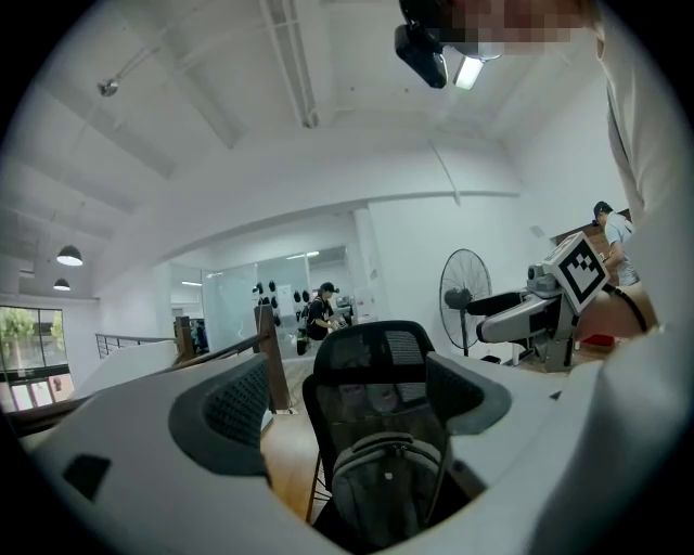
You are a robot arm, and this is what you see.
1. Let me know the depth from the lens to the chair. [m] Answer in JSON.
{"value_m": 0.43}
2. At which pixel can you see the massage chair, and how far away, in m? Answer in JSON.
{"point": null, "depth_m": null}
